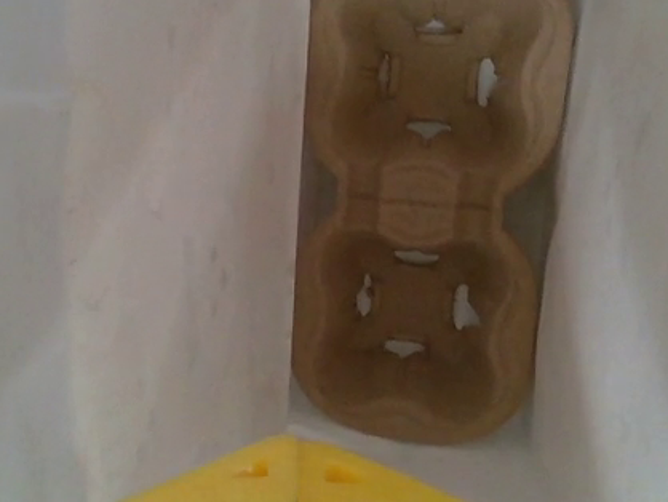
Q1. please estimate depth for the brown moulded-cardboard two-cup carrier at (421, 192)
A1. Around 27.0 centimeters

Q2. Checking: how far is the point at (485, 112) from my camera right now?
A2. Around 29.1 centimeters

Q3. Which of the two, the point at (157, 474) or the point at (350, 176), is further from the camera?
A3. The point at (350, 176)

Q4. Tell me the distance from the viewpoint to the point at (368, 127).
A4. Around 28.5 centimeters

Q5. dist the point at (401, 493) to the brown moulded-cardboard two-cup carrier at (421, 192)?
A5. Around 20.4 centimeters

